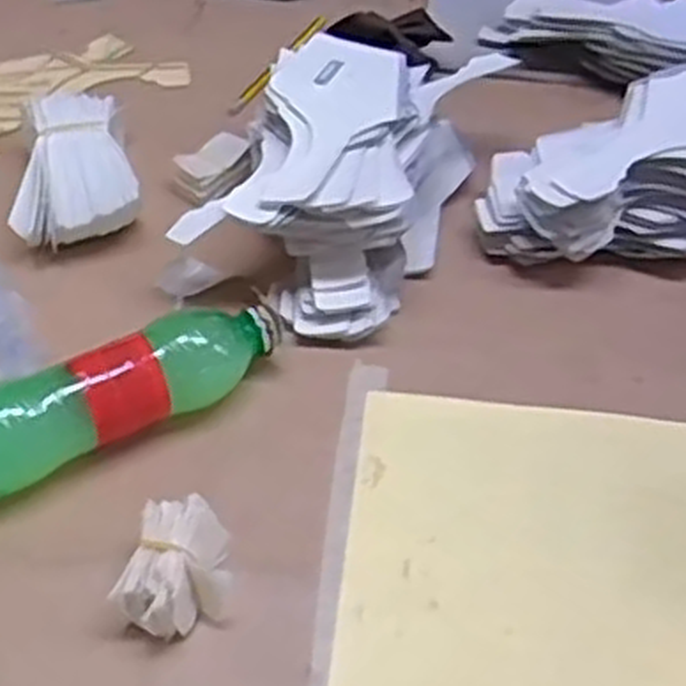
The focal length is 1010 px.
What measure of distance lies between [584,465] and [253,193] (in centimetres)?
25.7

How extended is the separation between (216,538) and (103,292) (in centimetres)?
22.5

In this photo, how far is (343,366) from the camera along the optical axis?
2.136 feet

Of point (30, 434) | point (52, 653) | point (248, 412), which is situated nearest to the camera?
point (52, 653)

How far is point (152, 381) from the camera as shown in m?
0.57

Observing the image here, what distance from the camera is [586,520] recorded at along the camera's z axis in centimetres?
56.8

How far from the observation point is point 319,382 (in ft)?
2.11

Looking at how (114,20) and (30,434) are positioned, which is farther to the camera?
(114,20)

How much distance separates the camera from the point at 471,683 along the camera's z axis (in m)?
0.50

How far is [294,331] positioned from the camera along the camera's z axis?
0.65 meters

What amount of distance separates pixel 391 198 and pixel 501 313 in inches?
4.53

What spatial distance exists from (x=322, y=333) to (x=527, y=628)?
22.6 cm

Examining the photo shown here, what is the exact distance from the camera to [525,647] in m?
0.51

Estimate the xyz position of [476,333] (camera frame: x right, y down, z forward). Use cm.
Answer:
(8.6, -0.6, 66.5)

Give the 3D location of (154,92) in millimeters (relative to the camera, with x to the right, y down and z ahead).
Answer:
(-161, -213, 860)

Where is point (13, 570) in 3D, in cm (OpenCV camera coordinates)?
(-17.5, 12.1, 52.0)

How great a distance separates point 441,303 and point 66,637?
33.0 cm

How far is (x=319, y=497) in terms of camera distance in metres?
0.58

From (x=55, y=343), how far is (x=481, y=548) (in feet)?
0.95

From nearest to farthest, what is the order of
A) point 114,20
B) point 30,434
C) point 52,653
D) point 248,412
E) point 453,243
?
1. point 52,653
2. point 30,434
3. point 248,412
4. point 453,243
5. point 114,20

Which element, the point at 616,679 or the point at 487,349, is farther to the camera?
the point at 487,349

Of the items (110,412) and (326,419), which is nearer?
(110,412)

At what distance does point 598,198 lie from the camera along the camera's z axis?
655 mm
